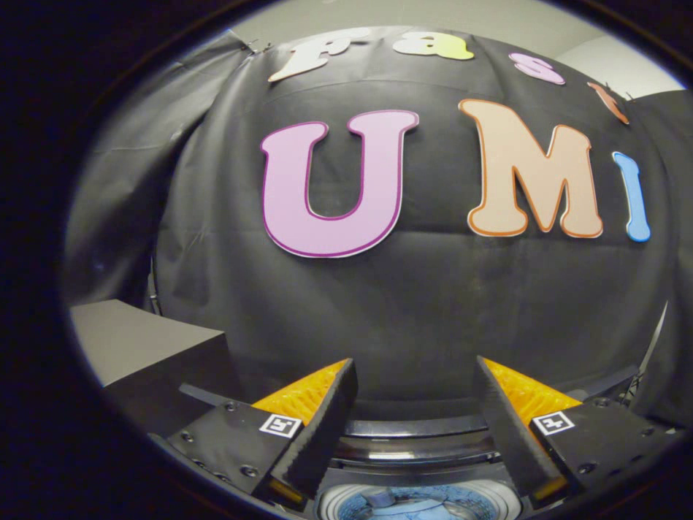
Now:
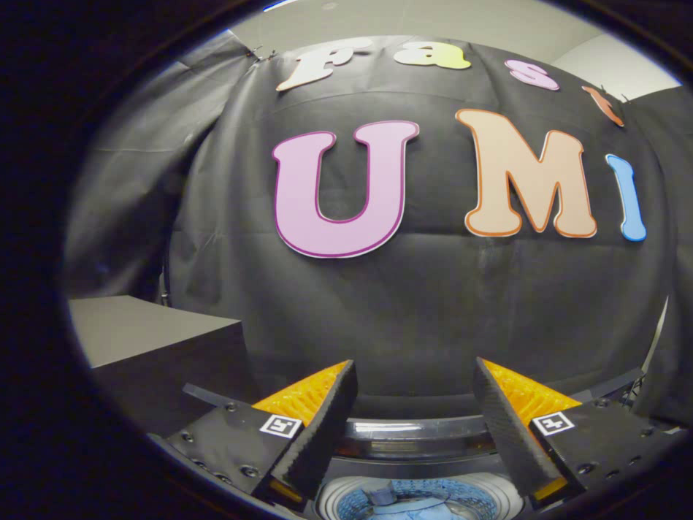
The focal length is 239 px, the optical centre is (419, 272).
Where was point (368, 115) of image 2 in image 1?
[364, 104]
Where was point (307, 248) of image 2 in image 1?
[296, 247]
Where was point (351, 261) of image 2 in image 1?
[344, 260]
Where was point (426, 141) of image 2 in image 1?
[426, 132]
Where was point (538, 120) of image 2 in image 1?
[544, 114]
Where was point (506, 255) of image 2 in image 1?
[510, 256]
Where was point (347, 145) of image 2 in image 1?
[341, 136]
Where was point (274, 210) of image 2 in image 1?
[262, 206]
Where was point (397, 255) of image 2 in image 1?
[393, 255]
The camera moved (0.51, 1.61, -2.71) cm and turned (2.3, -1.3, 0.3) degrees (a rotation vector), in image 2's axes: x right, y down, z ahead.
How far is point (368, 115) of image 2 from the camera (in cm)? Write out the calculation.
Match in image 1: (364, 104)
Lens distortion: too large to triangulate
Estimated depth ≈ 38.1 cm
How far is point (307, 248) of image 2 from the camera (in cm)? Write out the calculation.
Match in image 1: (296, 247)
Lens distortion: too large to triangulate
Estimated depth ≈ 39.2 cm
